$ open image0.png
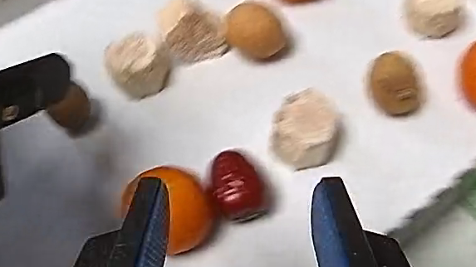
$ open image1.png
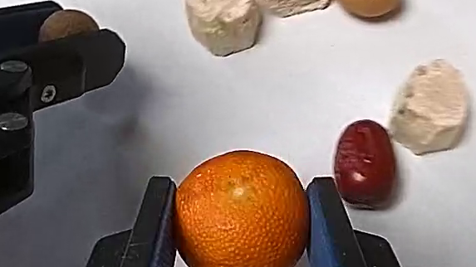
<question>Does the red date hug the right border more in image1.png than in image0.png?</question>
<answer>Yes.</answer>
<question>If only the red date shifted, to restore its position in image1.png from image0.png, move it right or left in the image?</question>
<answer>Right.</answer>
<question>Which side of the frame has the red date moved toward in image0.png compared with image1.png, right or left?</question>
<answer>Left.</answer>
